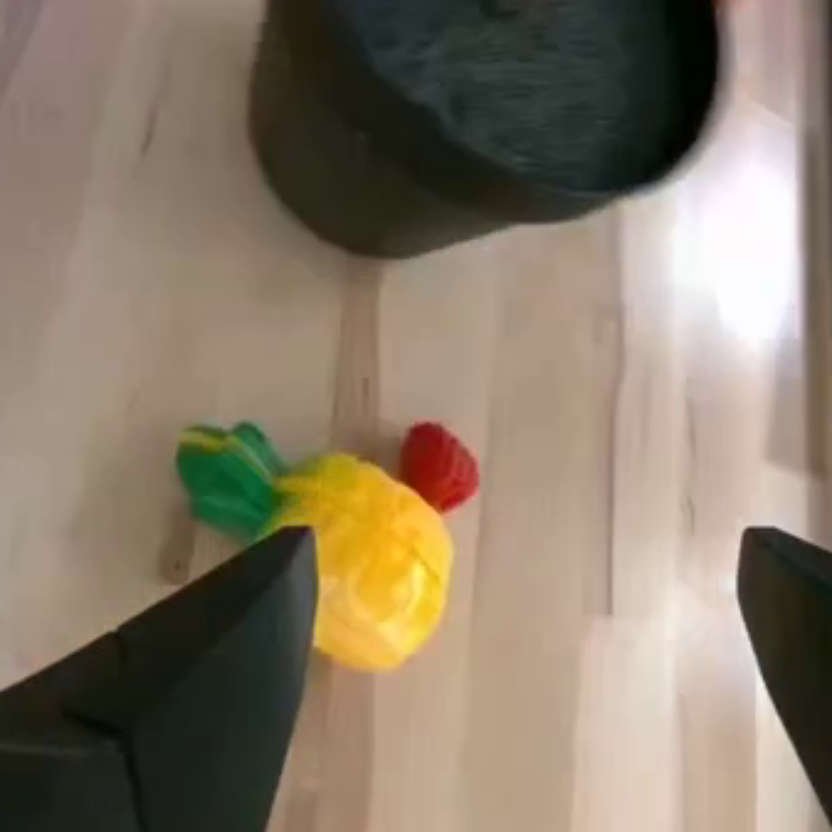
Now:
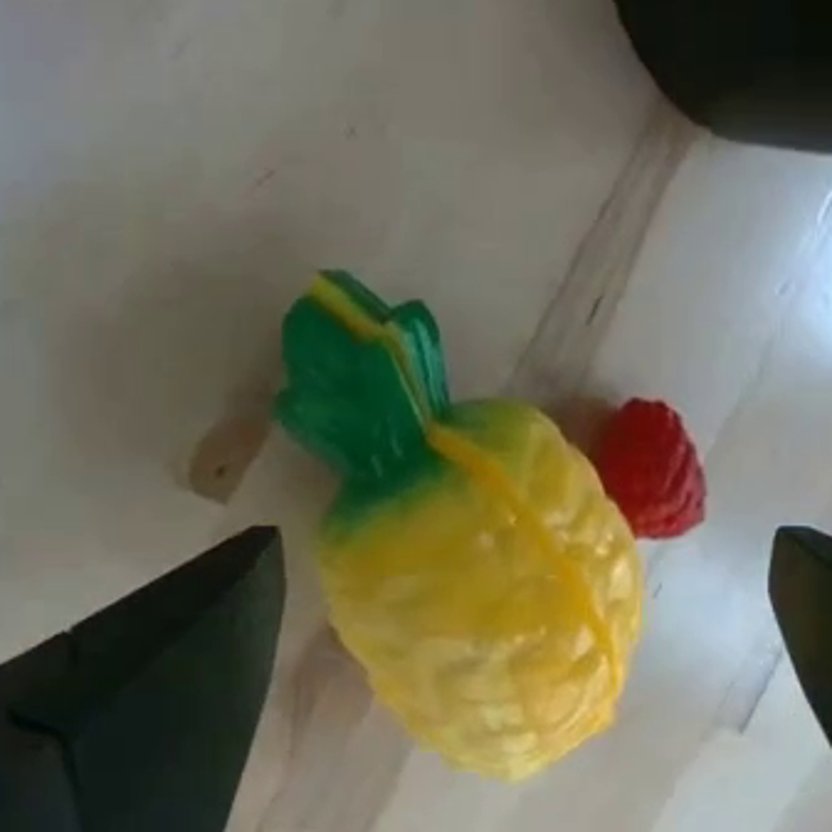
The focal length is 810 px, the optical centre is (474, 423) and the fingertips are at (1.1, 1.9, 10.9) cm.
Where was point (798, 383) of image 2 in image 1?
[527, 376]
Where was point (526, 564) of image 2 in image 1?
[345, 526]
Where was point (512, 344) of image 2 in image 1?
[321, 423]
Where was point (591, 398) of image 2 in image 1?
[387, 436]
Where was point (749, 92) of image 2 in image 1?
[409, 226]
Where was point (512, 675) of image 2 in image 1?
[363, 588]
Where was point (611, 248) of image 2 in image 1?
[358, 347]
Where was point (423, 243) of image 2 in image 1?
[240, 390]
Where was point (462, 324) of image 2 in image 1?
[284, 423]
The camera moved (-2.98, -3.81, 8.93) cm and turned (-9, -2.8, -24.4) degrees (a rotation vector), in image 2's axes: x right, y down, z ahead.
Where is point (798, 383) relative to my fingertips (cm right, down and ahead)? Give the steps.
Same point in image 1: (527, 376)
Lens distortion: small
Corrected for the turn = (527, 376) rotated by (9, 2.8, 24.4) degrees = (609, 285)
Shift in x = 609 - 798 = -189 px
Pixels from centre = 609 - 474 = 135 px
Depth = (focal length · move right - pixels from centre · move ahead) / shift = (810 · (-2.98) - 135 · 8.93) / (-189) = (-2413.8 - 1205.55) / (-189) = -3619.35 / (-189) = 19.1 cm
Right of the camera = (x - centre x) · depth / focal length = (798 - 474) · 19.1 / 810 = 7.6 cm
Down from the camera = (y - centre y) · depth / focal length = (383 - 423) · 19.1 / 810 = -0.9 cm
From the fingertips = (right, down, depth) - fingertips = (7.6, -0.9, 19.1) - (1.1, 1.9, 10.9) = (6.5, -2.8, 8.2) cm
If I closed now, would that point be between the fingertips? no
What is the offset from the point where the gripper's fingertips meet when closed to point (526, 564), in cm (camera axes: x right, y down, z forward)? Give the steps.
Same point in image 1: (345, 526)
Lens distortion: small
Corrected for the turn = (345, 526) rotated by (9, 2.8, 24.4) degrees = (380, 348)
Shift in y = 348 - 564 = -216 px
Pixels from centre = 348 - 423 = -75 px
Depth = (focal length · move down - pixels from centre · move ahead) / shift = (810 · (-3.81) - (-75) · 8.93) / (-216) = (-3086.1 - (-669.75)) / (-216) = -2416.35 / (-216) = 11.2 cm
Right of the camera = (x - centre x) · depth / focal length = (526 - 474) · 11.2 / 810 = 0.7 cm
Down from the camera = (y - centre y) · depth / focal length = (564 - 423) · 11.2 / 810 = 1.9 cm
From the fingertips = (right, down, depth) - fingertips = (0.7, 1.9, 11.2) - (1.1, 1.9, 10.9) = (-0.4, 0.0, 0.3) cm
If I closed now, would that point be between the fingertips? yes
